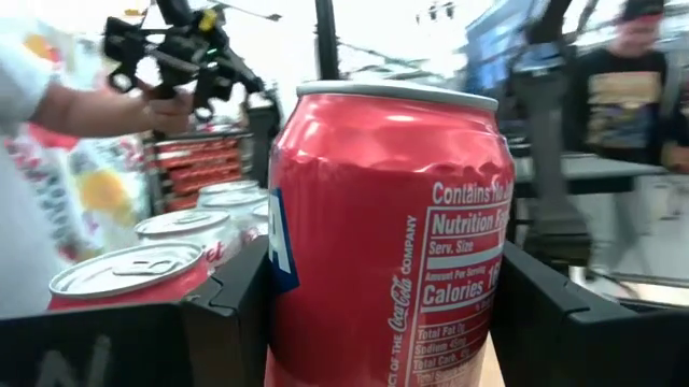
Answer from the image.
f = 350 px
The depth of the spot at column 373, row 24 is 3.26 m.
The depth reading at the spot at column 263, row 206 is 0.26 m.
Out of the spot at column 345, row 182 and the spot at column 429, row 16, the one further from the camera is the spot at column 429, row 16.
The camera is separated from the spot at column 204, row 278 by 0.07 m.
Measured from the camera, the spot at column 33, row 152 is 1.50 m away.
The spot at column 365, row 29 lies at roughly 3.26 m from the camera.
